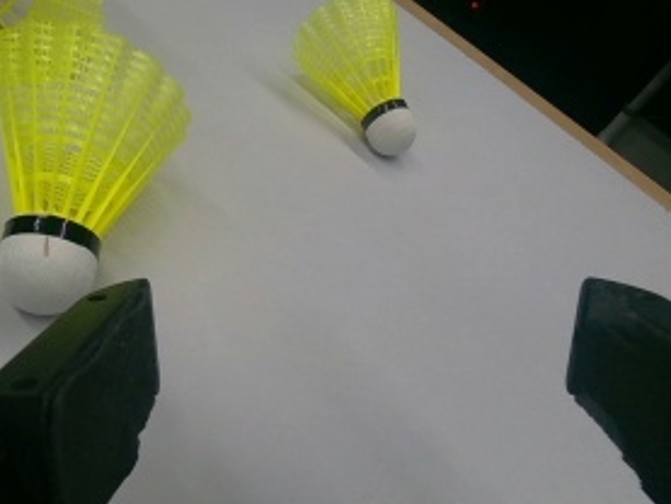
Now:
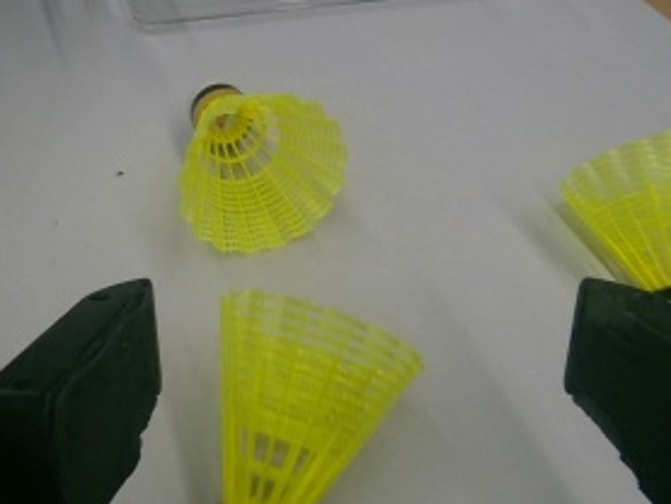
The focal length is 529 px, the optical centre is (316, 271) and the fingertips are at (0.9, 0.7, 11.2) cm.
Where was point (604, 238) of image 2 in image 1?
[329, 85]
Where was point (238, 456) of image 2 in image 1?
[25, 172]
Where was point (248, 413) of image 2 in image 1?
[30, 131]
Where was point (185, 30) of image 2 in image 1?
out of view
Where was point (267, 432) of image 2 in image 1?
[52, 144]
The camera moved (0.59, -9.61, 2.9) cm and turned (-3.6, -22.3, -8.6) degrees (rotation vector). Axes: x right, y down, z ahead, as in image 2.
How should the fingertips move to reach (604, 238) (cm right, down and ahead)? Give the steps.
Match in image 1: (329, 85)
Lens distortion: small
Without the rotation = (329, 85) rotated by (3.6, 22.3, 8.6) degrees = (587, 46)
Parallax in y = 46 - 238 = -192 px
Pixels from centre = 46 - 271 = -225 px
Depth = (focal length · move down - pixels from centre · move ahead) / parallax = (529 · (-9.61) - (-225) · 2.9) / (-192) = (-5083.69 - (-652.5)) / (-192) = -4431.19 / (-192) = 23.1 cm
Right of the camera = (x - centre x) · depth / focal length = (604 - 316) · 23.1 / 529 = 12.6 cm
Down from the camera = (y - centre y) · depth / focal length = (238 - 271) · 23.1 / 529 = -1.4 cm
Offset = (right, down, depth) - fingertips = (12.6, -1.4, 23.1) - (0.9, 0.7, 11.2) = (11.7, -2.1, 11.9) cm
Between the fingers? no
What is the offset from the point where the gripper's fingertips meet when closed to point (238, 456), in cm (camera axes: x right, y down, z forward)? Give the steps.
Match in image 1: (25, 172)
Lens distortion: small
Without the rotation = (25, 172) rotated by (3.6, 22.3, 8.6) degrees = (271, 127)
Parallax in y = 127 - 456 = -329 px
Pixels from centre = 127 - 271 = -144 px
Depth = (focal length · move down - pixels from centre · move ahead) / parallax = (529 · (-9.61) - (-144) · 2.9) / (-329) = (-5083.69 - (-417.6)) / (-329) = -4666.09 / (-329) = 14.2 cm
Right of the camera = (x - centre x) · depth / focal length = (238 - 316) · 14.2 / 529 = -2.1 cm
Down from the camera = (y - centre y) · depth / focal length = (456 - 271) · 14.2 / 529 = 5.0 cm
Offset = (right, down, depth) - fingertips = (-2.1, 5.0, 14.2) - (0.9, 0.7, 11.2) = (-3.0, 4.3, 3.0) cm
Between the fingers? no
